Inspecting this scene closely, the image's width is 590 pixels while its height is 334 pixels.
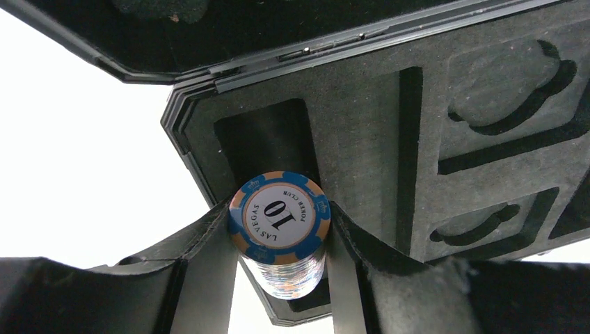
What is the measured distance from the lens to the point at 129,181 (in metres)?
0.193

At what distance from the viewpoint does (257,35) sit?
0.357 ft

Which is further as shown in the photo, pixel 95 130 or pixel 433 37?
pixel 95 130

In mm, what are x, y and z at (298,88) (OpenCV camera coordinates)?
(2, -34, 122)

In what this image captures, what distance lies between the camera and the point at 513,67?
0.143 meters

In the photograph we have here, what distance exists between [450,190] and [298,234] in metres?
0.110

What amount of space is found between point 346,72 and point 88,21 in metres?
0.088

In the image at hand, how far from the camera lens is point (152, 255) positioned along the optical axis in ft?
0.253

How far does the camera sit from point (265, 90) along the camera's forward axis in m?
0.120

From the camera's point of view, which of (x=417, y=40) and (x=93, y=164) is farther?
(x=93, y=164)

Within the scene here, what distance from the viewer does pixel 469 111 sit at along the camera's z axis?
0.496 ft

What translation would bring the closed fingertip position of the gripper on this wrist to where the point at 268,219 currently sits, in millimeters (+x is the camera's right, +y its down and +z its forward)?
(-5, 2, -32)

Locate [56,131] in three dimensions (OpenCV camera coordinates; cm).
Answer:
(-13.2, -2.2, 16.5)

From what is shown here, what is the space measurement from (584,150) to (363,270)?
0.637 ft

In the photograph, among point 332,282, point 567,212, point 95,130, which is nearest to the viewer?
point 332,282

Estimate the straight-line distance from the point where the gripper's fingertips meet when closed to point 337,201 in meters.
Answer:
0.035

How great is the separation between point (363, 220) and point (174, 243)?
5.00 inches

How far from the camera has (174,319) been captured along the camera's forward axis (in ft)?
0.213

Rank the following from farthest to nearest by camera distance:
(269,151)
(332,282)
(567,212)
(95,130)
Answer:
(567,212), (95,130), (269,151), (332,282)

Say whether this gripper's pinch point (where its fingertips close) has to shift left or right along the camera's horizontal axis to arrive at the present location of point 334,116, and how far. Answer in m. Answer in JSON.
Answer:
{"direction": "right", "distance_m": 0.023}

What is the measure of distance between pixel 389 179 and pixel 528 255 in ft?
0.547

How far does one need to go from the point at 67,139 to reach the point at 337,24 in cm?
16.0

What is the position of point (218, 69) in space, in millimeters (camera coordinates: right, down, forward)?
(-28, -38, 113)

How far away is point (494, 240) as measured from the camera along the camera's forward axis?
0.763ft

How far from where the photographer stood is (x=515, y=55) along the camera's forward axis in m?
0.139

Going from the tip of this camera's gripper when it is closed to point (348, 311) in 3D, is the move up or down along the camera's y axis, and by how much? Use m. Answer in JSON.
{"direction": "down", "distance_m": 0.020}

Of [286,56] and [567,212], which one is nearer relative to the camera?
[286,56]
